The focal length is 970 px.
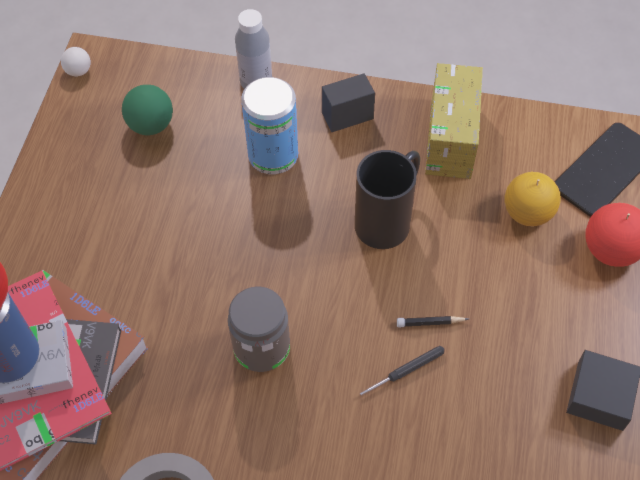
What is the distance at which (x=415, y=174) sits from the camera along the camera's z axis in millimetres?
1125

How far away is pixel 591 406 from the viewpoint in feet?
3.476

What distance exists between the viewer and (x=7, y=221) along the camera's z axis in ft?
4.034

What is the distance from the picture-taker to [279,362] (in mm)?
1112

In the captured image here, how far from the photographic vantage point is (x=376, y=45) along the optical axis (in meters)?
2.437

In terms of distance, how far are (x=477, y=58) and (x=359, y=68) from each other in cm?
29.6

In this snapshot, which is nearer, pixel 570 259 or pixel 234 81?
pixel 570 259

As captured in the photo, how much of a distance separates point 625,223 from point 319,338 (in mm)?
383

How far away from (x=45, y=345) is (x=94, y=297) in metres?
0.132

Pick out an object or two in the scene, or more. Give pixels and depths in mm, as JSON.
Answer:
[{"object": "box", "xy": [604, 390], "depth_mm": 1069}, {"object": "phone", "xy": [602, 170], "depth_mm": 1252}]

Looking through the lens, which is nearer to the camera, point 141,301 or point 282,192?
point 141,301

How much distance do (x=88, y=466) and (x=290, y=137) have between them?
0.458 m

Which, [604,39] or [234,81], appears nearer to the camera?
[234,81]

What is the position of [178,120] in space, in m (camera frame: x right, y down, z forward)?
(-0.191, -0.161, 1.310)

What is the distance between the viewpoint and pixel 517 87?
2.363 metres

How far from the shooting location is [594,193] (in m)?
1.234

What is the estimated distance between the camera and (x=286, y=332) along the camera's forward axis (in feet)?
3.531

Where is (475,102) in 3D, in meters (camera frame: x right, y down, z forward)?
(0.196, -0.174, 1.225)
